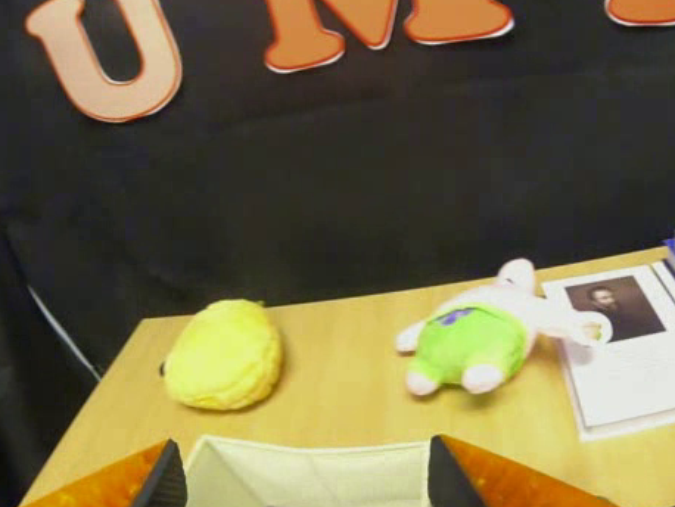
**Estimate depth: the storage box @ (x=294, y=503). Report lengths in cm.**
The storage box @ (x=294, y=503) sits about 40.4 cm away.

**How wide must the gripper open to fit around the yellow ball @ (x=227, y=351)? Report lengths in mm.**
The yellow ball @ (x=227, y=351): about 151 mm.

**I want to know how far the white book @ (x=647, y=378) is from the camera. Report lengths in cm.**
Estimated at 39.0 cm.

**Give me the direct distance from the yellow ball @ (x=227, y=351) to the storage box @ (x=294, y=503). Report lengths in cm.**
About 24.2 cm.

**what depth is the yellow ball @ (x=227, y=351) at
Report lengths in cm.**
58.7 cm.

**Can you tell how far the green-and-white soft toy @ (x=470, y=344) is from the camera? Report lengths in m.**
Looks like 0.451 m.

